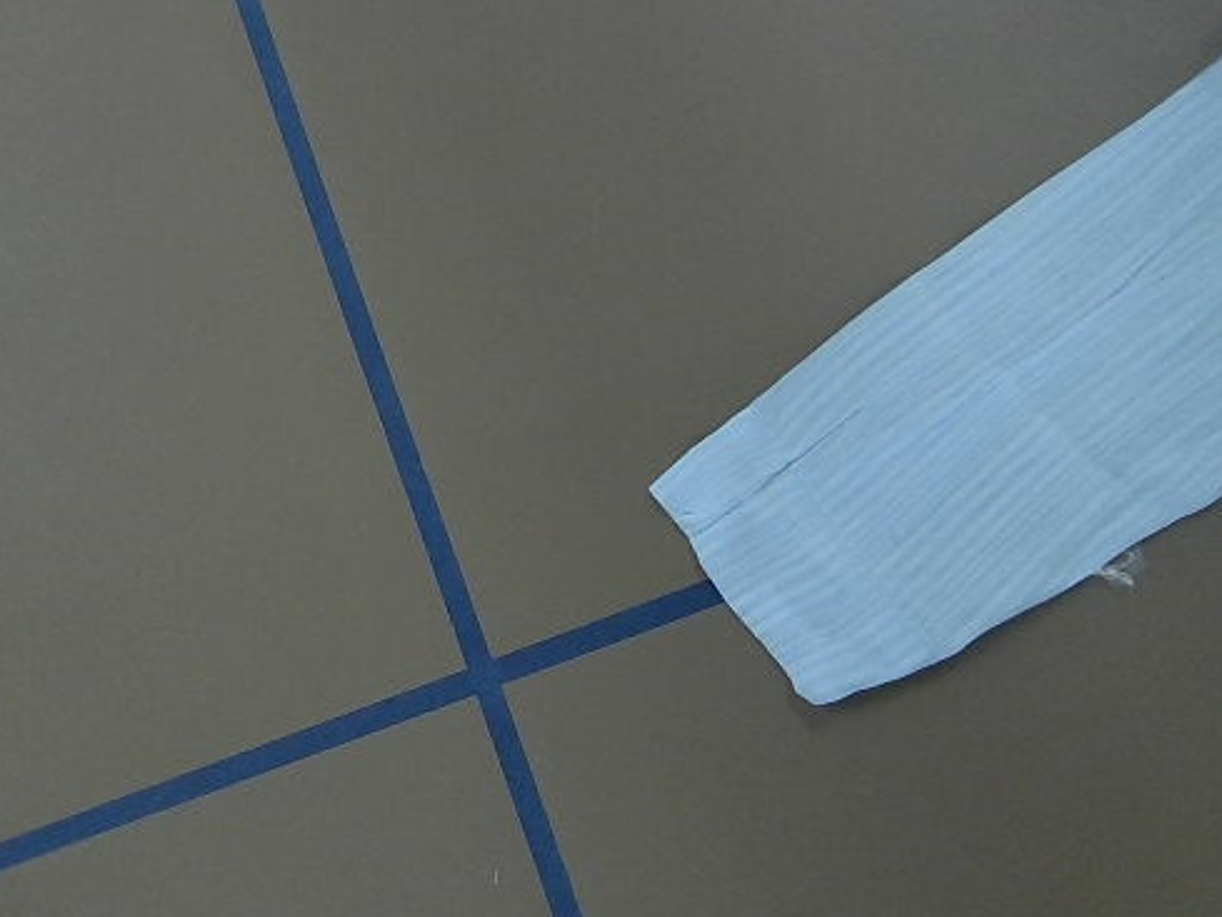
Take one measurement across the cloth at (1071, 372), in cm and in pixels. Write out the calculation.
Real span ≈ 12.5 cm
Edge pixels: (966, 241), (1186, 514)
Span in the image = √((1186 - 966)² + (514 - 241)²) = 351 px
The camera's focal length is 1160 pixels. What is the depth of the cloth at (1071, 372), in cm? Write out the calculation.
Distance = focal length · real span / span in the image = 1160 · 12.5 / 351 = 41.3 cm
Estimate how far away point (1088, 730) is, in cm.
40.8
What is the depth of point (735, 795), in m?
0.42
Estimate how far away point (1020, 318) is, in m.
0.43
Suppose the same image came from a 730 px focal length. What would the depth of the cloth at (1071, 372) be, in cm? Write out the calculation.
Distance = focal length · real span / span in the image = 730 · 12.5 / 351 = 26.0 cm
